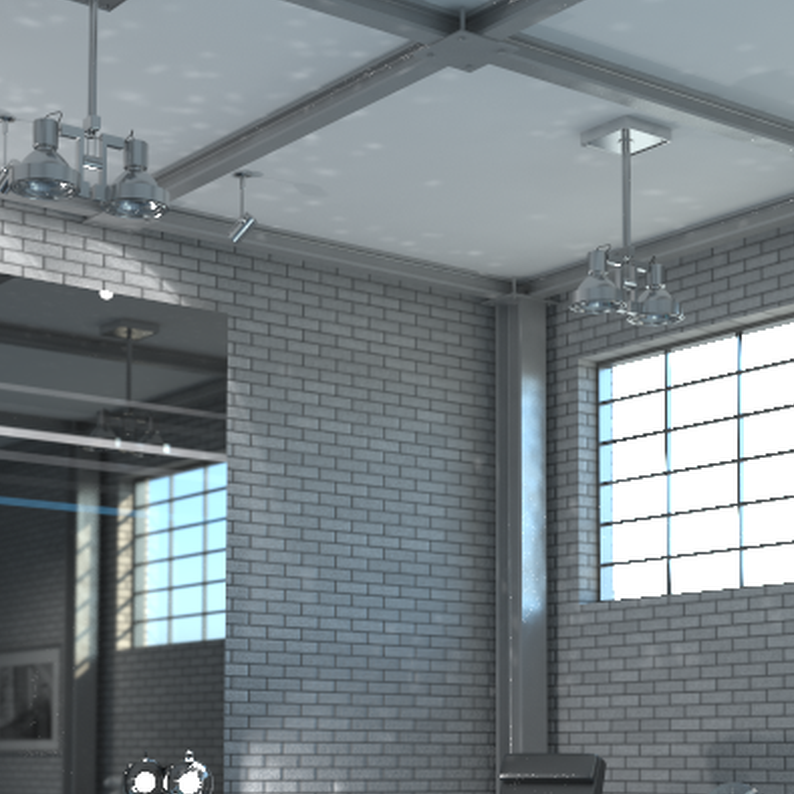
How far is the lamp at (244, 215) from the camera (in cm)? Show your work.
Endpoints: (247, 168), (235, 246)
Actual size: about 39.8 cm
Size in pixels = sqrt((247 - 235)^2 + (246 - 168)^2) = 79 px
Focal length: about 1790 px
Depth = focal length * actual size / size in pixels = 1790 * 39.8 / 79 = 901.8 cm
